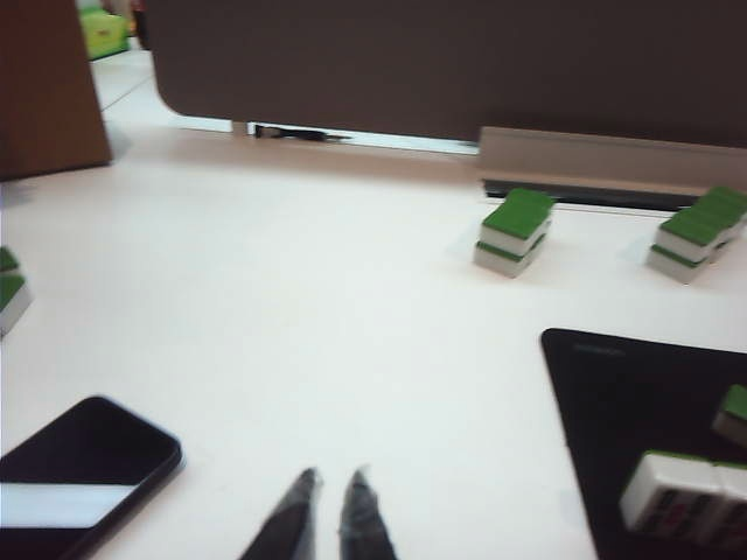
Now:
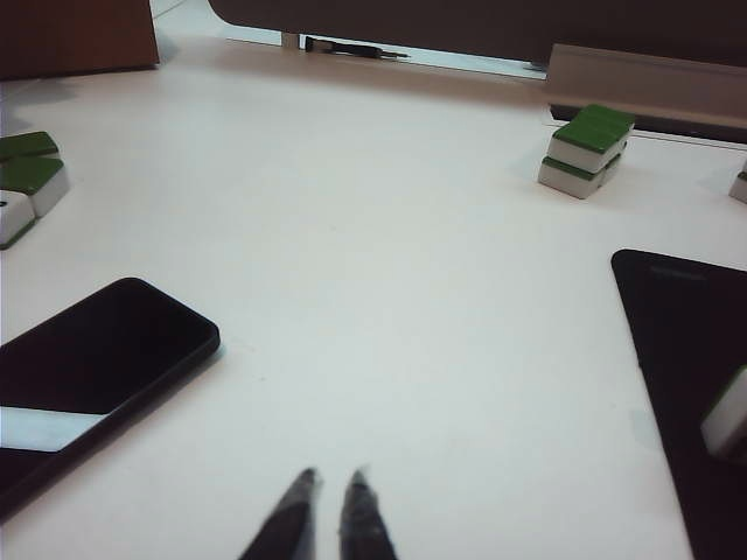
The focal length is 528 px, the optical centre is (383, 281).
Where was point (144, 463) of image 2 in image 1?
out of view
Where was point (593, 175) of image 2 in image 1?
[521, 257]
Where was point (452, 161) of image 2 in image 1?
[395, 246]
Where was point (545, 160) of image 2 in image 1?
[478, 244]
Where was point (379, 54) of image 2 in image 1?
[324, 137]
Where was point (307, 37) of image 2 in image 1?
[255, 125]
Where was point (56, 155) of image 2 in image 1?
[17, 271]
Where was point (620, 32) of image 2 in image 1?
[541, 114]
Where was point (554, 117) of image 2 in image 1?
[488, 194]
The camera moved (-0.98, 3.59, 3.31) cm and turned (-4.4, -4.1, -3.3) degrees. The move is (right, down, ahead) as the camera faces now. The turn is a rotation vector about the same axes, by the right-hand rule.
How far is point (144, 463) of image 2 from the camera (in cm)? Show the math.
Match in image 1: out of view, so can't triangulate
Depth by eye: about 22.0 cm
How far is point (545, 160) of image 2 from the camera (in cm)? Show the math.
Match in image 1: (478, 244)
Lens distortion: small
Without the rotation = (478, 244) rotated by (4.4, 4.1, 3.3) degrees = (522, 209)
Parallax in y = 209 - 160 = 49 px
Pixels from centre = 209 - 281 = -72 px
Depth = (focal length * move down - pixels from centre * move ahead) / parallax = (528 * 3.59 - (-72) * 3.31) / 49 = (1895.52 - (-238.32)) / 49 = 2133.84 / 49 = 43.5 cm
